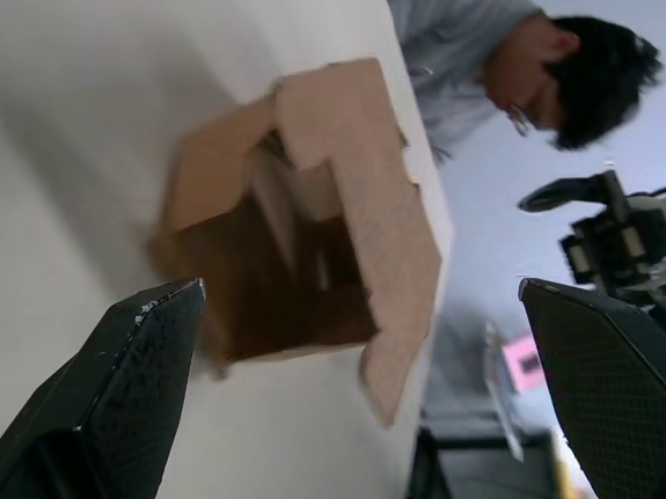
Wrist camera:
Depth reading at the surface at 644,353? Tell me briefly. It's 64 mm away.
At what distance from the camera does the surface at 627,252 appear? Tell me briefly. 293 mm, roughly.
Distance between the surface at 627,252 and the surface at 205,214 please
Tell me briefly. Approximately 274 mm.
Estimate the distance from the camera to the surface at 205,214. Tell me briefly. 139 mm, roughly.
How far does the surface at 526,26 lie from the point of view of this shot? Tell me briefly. 872 mm from the camera.
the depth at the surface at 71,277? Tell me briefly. That's 114 mm.
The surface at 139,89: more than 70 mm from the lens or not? Yes
